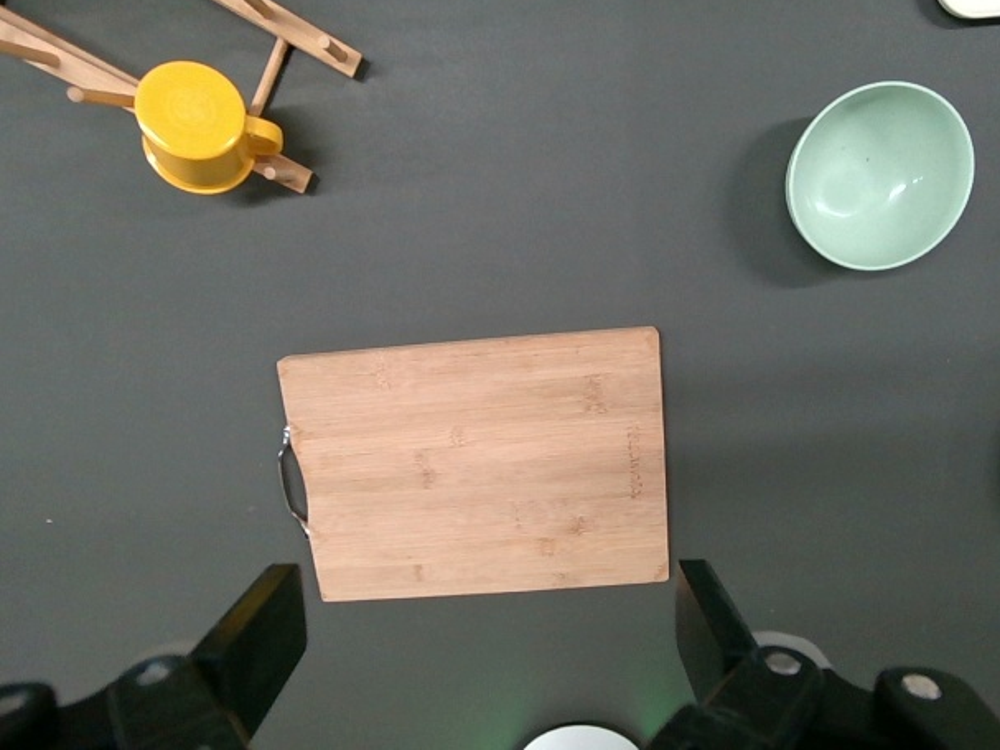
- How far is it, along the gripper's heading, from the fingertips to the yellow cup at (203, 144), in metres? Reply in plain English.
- Looking down the gripper's axis, the fingertips are behind the yellow cup at (203, 144) by 0.275 m.
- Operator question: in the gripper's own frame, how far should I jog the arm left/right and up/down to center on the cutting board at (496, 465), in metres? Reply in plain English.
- The alignment correction needed for the cutting board at (496, 465) in the gripper's own frame is 0.022 m left and 0.066 m down.
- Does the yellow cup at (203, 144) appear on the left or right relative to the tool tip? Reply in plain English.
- Compared with the jaws, the yellow cup at (203, 144) is off to the left.
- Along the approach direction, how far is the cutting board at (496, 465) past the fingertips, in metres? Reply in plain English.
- Ignoring sideways offset, the cutting board at (496, 465) is ahead of the fingertips along the gripper's pointing direction by 0.400 m.
